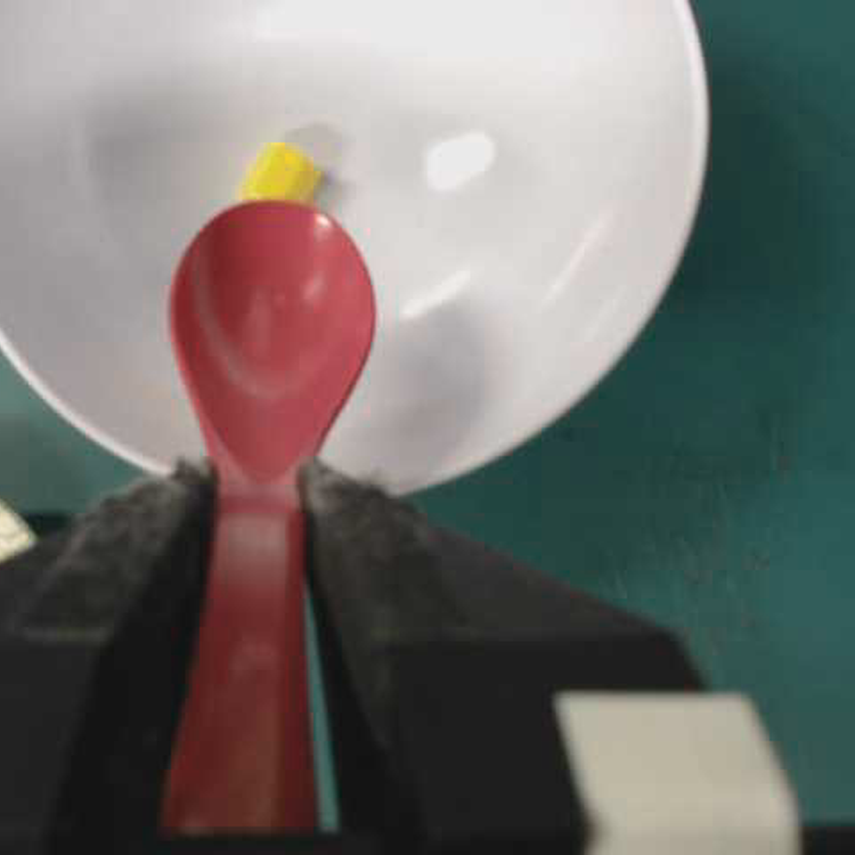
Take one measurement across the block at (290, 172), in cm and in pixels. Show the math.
Physical size ≈ 1.8 cm
Endpoints: (247, 171), (322, 173)
Apparent size = √((322 - 247)² + (173 - 171)²) = 75 px
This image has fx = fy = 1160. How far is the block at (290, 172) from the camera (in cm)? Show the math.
Distance from the camera = focal length · physical size / apparent size = 1160 · 1.8 / 75 = 27.8 cm
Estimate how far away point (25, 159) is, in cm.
25.7
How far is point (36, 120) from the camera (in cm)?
26.0
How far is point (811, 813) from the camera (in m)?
0.271
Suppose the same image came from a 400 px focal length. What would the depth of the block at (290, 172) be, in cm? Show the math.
Distance from the camera = focal length · physical size / apparent size = 400 · 1.8 / 75 = 9.6 cm
